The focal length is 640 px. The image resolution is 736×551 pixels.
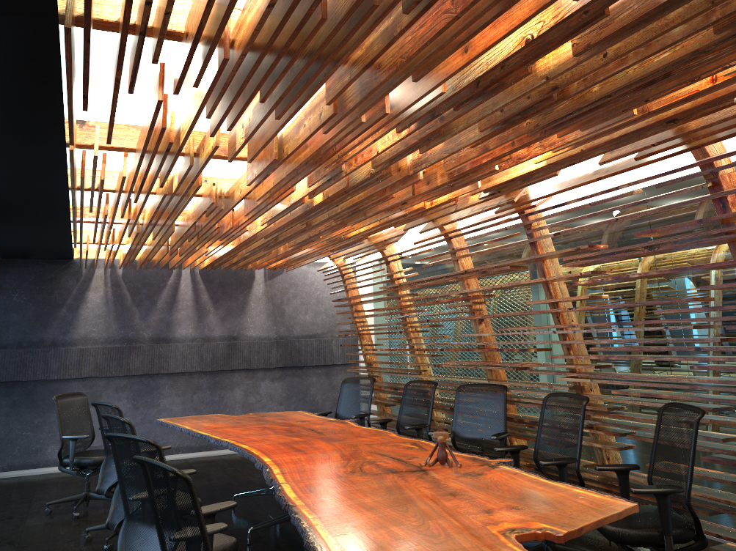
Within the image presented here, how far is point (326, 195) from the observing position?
551cm

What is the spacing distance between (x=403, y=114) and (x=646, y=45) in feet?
4.31

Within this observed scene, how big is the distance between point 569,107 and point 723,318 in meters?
1.78

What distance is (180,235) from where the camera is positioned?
24.2 ft

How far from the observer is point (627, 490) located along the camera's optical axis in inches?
181

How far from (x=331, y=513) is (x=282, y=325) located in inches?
308

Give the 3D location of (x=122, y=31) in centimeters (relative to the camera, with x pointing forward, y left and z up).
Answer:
(240, 96, 95)

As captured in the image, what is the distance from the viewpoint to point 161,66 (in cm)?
315

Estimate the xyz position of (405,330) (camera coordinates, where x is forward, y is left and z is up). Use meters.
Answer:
(8.68, -0.49, -0.71)

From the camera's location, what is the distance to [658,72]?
3.01m

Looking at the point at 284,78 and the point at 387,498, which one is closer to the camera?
the point at 284,78

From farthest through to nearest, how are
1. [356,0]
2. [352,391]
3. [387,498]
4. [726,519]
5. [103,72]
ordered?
[352,391]
[726,519]
[103,72]
[387,498]
[356,0]

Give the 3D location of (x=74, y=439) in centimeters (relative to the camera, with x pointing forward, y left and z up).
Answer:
(727, 315, -174)

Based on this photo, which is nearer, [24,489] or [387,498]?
[387,498]

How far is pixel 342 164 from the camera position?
4.47 m

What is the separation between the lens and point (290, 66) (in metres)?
2.78

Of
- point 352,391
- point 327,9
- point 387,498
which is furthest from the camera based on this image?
point 352,391

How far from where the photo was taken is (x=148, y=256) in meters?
9.45

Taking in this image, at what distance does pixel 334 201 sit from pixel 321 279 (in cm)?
606

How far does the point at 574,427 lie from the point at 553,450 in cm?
28

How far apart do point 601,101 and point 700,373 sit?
3.30 metres

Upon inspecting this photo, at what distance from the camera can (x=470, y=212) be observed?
6.25 meters

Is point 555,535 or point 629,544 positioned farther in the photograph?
point 629,544
